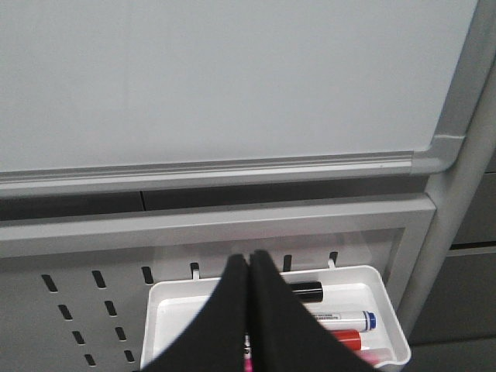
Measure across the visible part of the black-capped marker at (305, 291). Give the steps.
Real size: about 1.8 cm
Edges: (305, 282), (307, 302)
Apparent size = sqrt((307 - 305)^2 + (302 - 282)^2) = 20 px
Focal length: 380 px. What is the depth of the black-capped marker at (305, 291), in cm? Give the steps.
Distance from the camera = focal length * real size / apparent size = 380 * 1.8 / 20 = 34.2 cm
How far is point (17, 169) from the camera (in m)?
0.28
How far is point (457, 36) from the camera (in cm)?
24.1
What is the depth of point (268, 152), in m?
0.29
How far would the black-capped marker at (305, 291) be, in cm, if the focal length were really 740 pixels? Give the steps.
Distance from the camera = focal length * real size / apparent size = 740 * 1.8 / 20 = 66.6 cm
